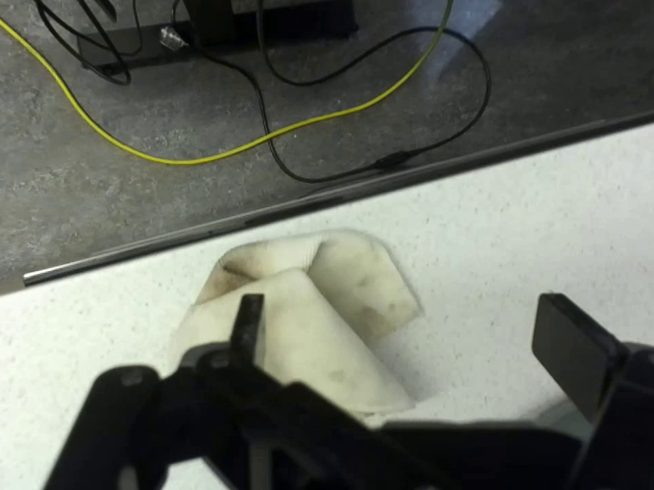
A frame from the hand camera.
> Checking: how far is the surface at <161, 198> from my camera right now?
117.9 cm
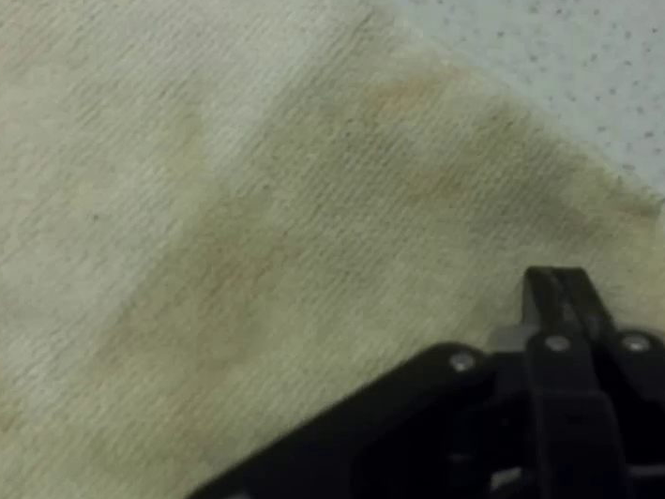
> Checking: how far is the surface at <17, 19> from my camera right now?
17.6 cm
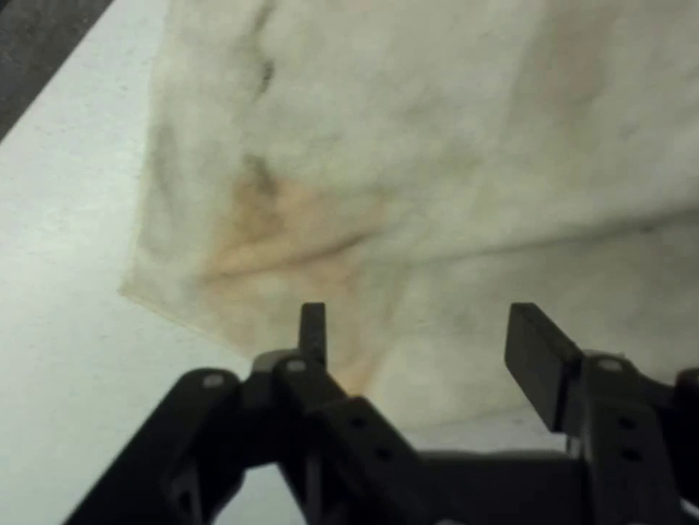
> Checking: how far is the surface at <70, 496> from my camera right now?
41.8 cm
